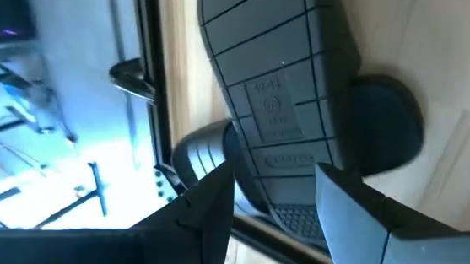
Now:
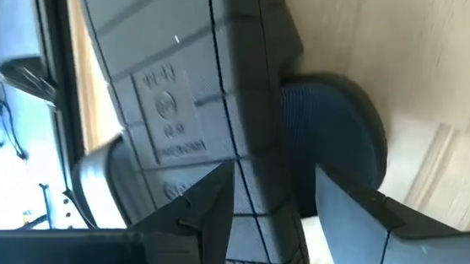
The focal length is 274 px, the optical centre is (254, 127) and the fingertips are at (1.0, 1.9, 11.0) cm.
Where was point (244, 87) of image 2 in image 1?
[332, 94]
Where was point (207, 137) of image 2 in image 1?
[304, 126]
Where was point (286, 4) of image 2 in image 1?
[351, 32]
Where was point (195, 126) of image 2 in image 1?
[294, 118]
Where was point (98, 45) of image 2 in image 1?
[216, 62]
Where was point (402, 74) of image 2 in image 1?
[436, 74]
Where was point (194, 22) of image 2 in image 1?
[296, 53]
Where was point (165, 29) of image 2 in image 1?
[273, 56]
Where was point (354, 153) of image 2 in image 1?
[401, 133]
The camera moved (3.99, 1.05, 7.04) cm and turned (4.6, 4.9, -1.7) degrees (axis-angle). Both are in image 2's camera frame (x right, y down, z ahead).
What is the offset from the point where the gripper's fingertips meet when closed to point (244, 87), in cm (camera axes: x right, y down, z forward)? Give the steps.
In image 1: (332, 94)
Lens distortion: small
With the camera's turn undone = (332, 94) rotated by (-4.6, -4.9, 1.7) degrees = (307, 119)
Parallax in x = 307 - 244 = 63 px
Pixels from centre = 307 - 254 = 53 px
Depth = (focal length * move right - pixels from centre * move ahead) / parallax = (274 * 3.99 - 53 * 7.04) / 63 = (1093.26 - 373.12) / 63 = 720.14 / 63 = 11.4 cm
Right of the camera = (x - centre x) * depth / focal length = (244 - 254) * 11.4 / 274 = -0.4 cm
Down from the camera = (y - centre y) * depth / focal length = (87 - 127) * 11.4 / 274 = -1.7 cm
From the fingertips = (right, down, depth) - fingertips = (-0.4, -1.7, 11.4) - (1.0, 1.9, 11.0) = (-1.4, -3.6, 0.4) cm
Between the fingers? no
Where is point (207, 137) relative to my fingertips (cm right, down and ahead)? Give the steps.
In image 1: (304, 126)
Lens distortion: small
With the camera's turn undone = (304, 126) rotated by (-4.6, -4.9, 1.7) degrees = (280, 149)
Parallax in x = 280 - 207 = 73 px
Pixels from centre = 280 - 254 = 26 px
Depth = (focal length * move right - pixels from centre * move ahead) / parallax = (274 * 3.99 - 26 * 7.04) / 73 = (1093.26 - 183.04) / 73 = 910.22 / 73 = 12.5 cm
Right of the camera = (x - centre x) * depth / focal length = (207 - 254) * 12.5 / 274 = -2.1 cm
Down from the camera = (y - centre y) * depth / focal length = (137 - 127) * 12.5 / 274 = 0.5 cm
From the fingertips = (right, down, depth) - fingertips = (-2.1, 0.5, 12.5) - (1.0, 1.9, 11.0) = (-3.1, -1.4, 1.5) cm
Between the fingers? no
